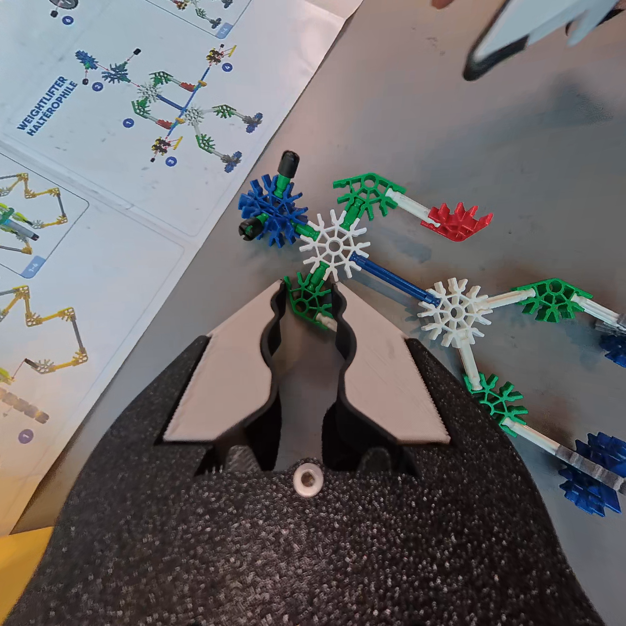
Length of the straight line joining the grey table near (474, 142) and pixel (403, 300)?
12.0 centimetres

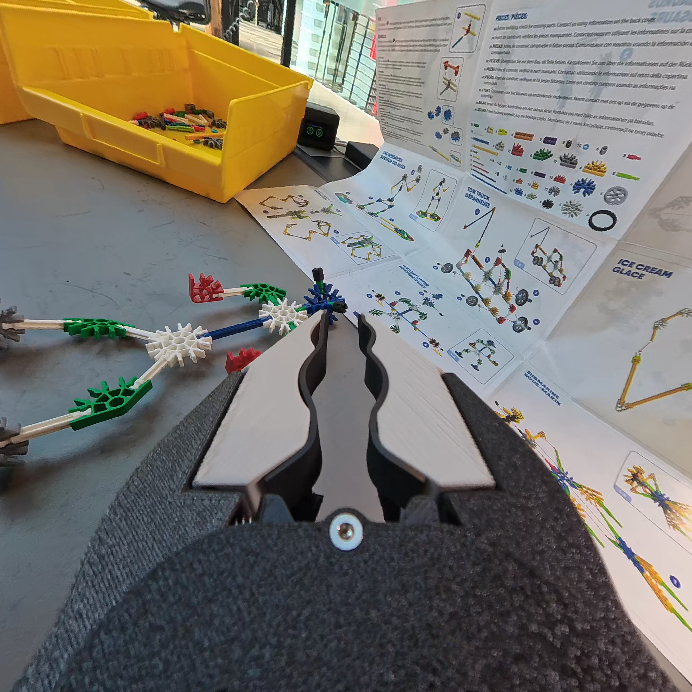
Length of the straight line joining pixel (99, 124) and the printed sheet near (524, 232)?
44.2 centimetres

